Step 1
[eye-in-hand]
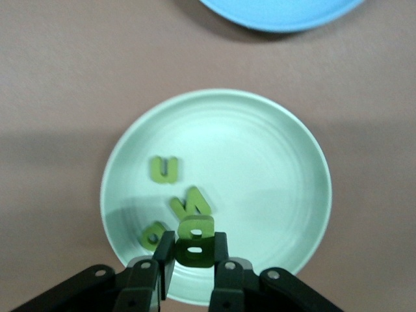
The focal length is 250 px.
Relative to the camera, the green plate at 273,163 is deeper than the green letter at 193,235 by 87 millimetres.
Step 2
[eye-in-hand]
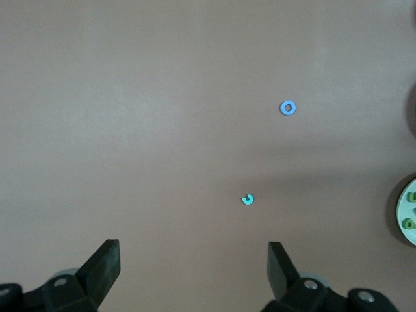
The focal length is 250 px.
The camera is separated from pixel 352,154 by 599 millimetres.
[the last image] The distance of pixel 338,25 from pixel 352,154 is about 298 millimetres.
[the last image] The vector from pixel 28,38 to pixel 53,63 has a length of 75 millimetres.
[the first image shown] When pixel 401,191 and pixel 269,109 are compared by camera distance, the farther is pixel 401,191.
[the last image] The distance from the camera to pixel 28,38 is 566 millimetres.
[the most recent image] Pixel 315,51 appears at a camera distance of 573 millimetres.
